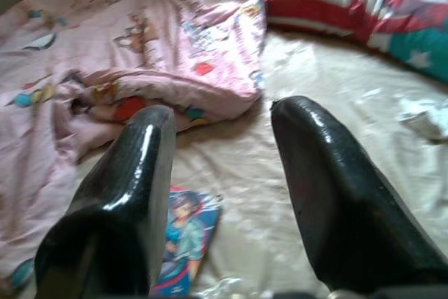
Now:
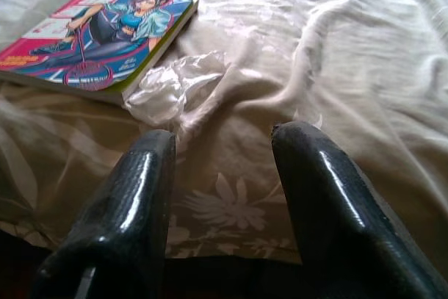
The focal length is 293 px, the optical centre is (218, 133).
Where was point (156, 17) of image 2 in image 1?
[191, 230]
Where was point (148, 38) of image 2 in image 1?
[188, 259]
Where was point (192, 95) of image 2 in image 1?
out of view
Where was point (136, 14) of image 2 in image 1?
[175, 224]
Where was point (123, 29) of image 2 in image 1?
[168, 244]
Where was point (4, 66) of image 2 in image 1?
hidden
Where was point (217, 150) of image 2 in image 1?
out of view
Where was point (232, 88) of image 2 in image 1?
out of view
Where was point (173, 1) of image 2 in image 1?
[204, 208]
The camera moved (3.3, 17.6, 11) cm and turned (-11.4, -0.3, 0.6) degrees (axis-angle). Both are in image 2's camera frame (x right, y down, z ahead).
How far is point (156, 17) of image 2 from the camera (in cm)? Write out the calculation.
Match in image 1: (191, 230)
Lens distortion: small
Corrected for the turn = (191, 230) rotated by (11.4, 0.3, -0.6) degrees = (194, 169)
Parallax in y = 169 - 17 = 152 px
Pixels from centre = 169 - 133 = 36 px
Depth = (focal length · move down - pixels from centre · move ahead) / parallax = (293 · 17.6 - 36 · 11) / 152 = (5156.8 - 396) / 152 = 4760.8 / 152 = 31.3 cm
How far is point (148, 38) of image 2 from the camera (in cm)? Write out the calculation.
Match in image 1: (188, 259)
Lens distortion: small
Corrected for the turn = (188, 259) rotated by (11.4, 0.3, -0.6) degrees = (192, 195)
Parallax in y = 195 - 38 = 157 px
Pixels from centre = 195 - 133 = 62 px
Depth = (focal length · move down - pixels from centre · move ahead) / parallax = (293 · 17.6 - 62 · 11) / 157 = (5156.8 - 682) / 157 = 4474.8 / 157 = 28.5 cm
